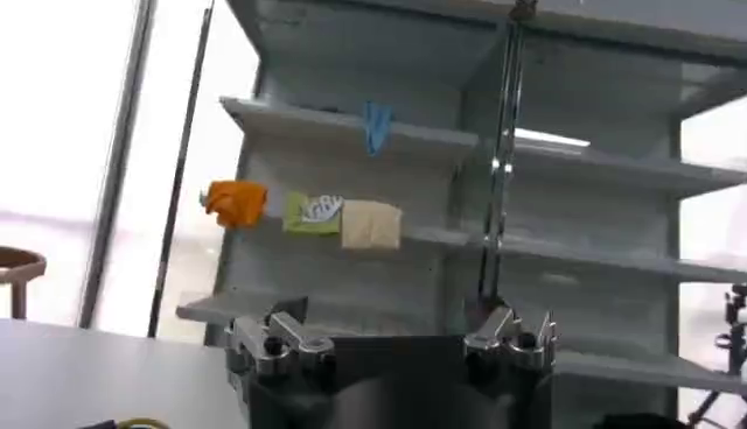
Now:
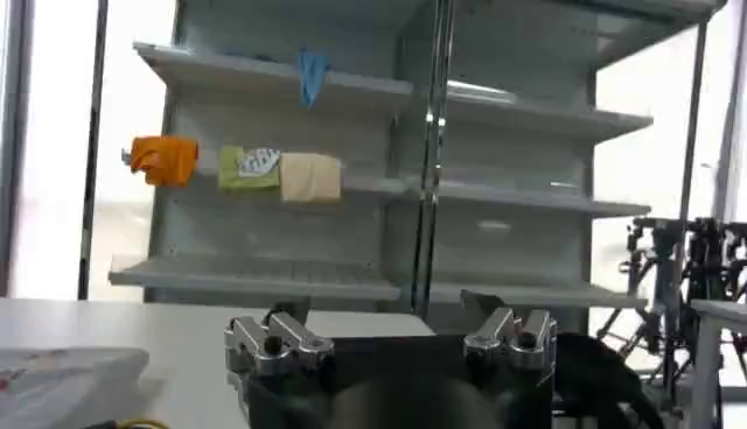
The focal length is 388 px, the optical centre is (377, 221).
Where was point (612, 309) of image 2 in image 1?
[708, 391]
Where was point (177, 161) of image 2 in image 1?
[247, 205]
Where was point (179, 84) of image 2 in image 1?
[255, 133]
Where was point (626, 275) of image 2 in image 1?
[725, 351]
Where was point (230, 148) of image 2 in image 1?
[295, 194]
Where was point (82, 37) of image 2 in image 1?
[179, 93]
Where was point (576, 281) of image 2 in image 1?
[660, 353]
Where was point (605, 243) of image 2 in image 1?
[696, 311]
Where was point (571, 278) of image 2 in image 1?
[654, 348]
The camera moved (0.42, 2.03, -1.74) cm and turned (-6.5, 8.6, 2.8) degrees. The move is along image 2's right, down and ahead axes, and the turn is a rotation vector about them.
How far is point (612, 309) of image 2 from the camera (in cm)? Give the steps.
Same point in image 1: (708, 391)
Lens distortion: small
With the camera's turn undone = (708, 391) rotated by (6.5, -8.6, -2.8) degrees = (614, 314)
Disparity in y = 314 - 309 = 5 px, too small to triangulate
Depth ≈ 154.9 cm
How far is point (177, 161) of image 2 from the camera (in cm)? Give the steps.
Same point in image 1: (247, 205)
Lens distortion: small
With the camera's turn undone = (247, 205) rotated by (6.5, -8.6, -2.8) degrees = (175, 166)
Disparity in y = 166 - 161 = 5 px, too small to triangulate
Depth ≈ 116.4 cm
